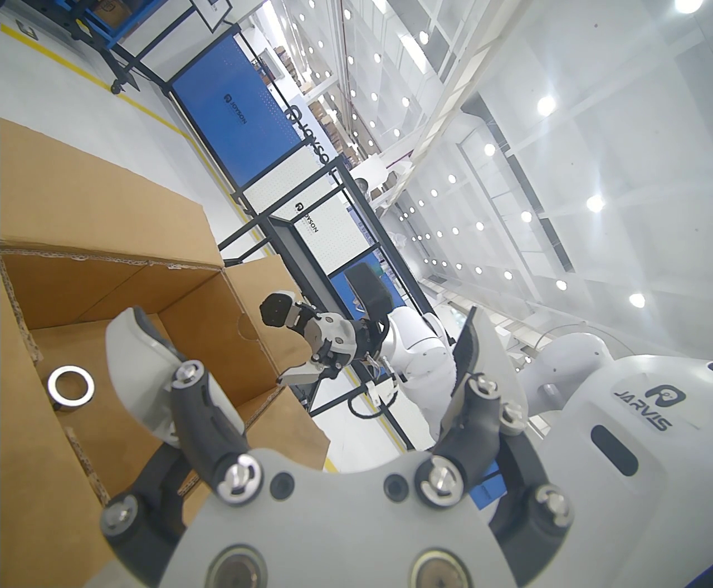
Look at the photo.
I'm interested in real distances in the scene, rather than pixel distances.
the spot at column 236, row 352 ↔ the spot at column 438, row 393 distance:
0.4 meters
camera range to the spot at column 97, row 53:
1.9 meters
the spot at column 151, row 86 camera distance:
2.6 meters
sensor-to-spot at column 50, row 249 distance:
0.2 meters
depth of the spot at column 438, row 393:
0.4 meters
